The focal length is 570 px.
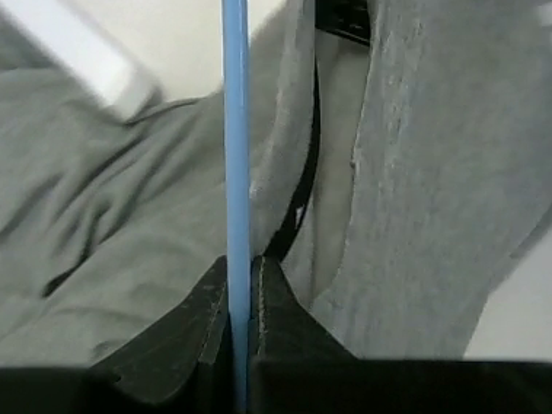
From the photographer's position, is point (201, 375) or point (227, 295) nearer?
point (201, 375)

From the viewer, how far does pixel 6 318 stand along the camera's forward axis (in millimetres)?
339

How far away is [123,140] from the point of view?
32.2 centimetres

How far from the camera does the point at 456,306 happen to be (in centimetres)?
28.6

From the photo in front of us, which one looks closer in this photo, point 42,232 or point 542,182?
point 542,182

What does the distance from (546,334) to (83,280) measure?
25.6 centimetres

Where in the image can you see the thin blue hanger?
(233, 96)

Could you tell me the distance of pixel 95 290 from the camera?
1.021 ft

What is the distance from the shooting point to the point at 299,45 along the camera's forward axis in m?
0.166

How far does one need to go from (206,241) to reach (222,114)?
0.235 ft

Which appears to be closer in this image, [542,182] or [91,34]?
[542,182]

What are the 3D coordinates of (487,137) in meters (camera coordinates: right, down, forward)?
(0.100, -0.033, 0.270)

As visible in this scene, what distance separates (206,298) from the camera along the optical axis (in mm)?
110

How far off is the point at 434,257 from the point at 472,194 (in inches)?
1.41

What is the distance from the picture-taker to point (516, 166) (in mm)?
281

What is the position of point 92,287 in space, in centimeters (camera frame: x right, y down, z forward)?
(-10.1, 4.5, 31.2)

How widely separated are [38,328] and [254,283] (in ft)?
0.805

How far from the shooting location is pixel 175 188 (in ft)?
1.054
